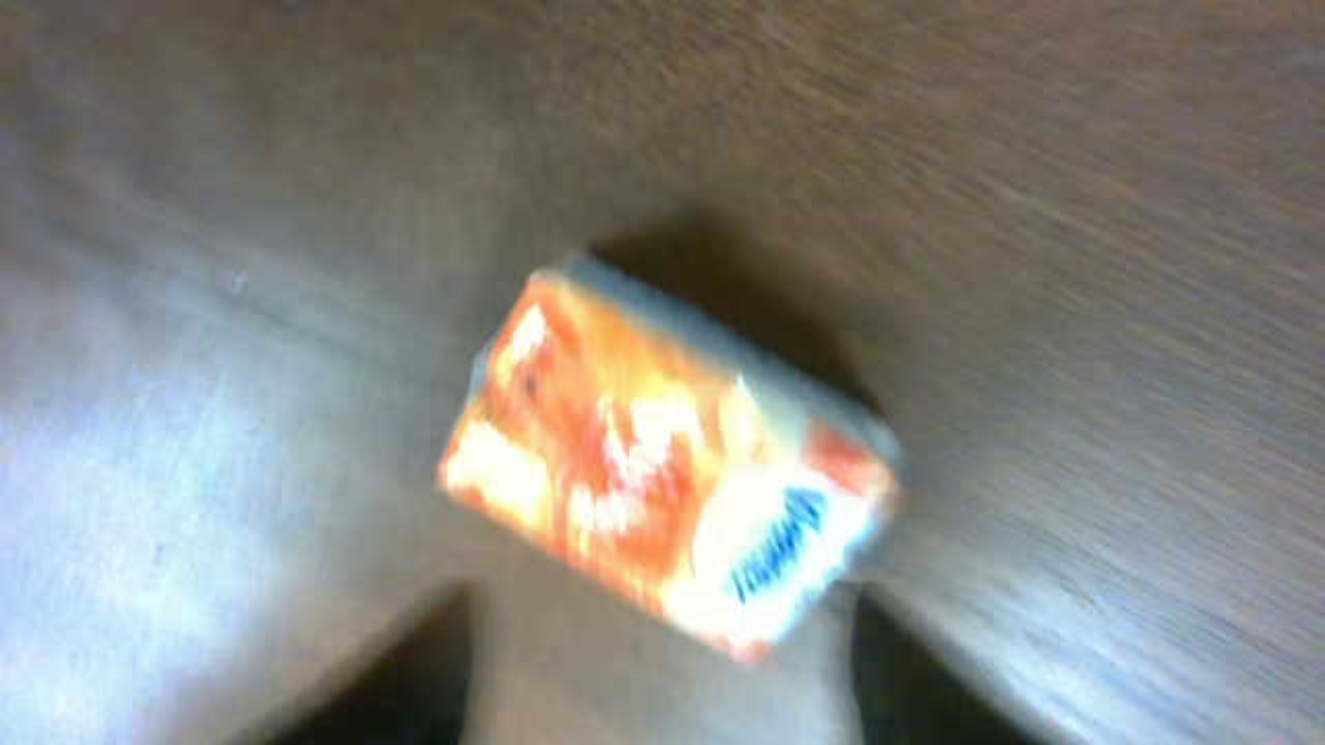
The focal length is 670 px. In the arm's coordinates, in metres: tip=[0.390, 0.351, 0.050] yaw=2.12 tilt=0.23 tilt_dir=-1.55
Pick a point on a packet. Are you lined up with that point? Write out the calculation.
Packet: at (659, 454)
Where the gripper would land: (685, 522)
Gap right in the image ≈ -0.005 m
Gap up in the image ≈ 0.013 m
Image right, in the arm's axes = (cos(yaw), sin(yaw)) = (cos(2.12), sin(2.12)) = (-0.522, 0.853)
Image up, in the arm's axes = (-sin(yaw), cos(yaw)) = (-0.853, -0.522)
Move = gap right × image right + gap up × image up = -0.005 × (-0.522, 0.853) + 0.013 × (-0.853, -0.522) = (-0.008, -0.011) m
New position = tip + move = (0.390, 0.351) + (-0.008, -0.011) = (0.382, 0.340) m
Distance to move = √((-0.008)² + (-0.011)²) = 0.014 m
Lined up (within 0.02 m)? 0.014 < 0.02, so yes
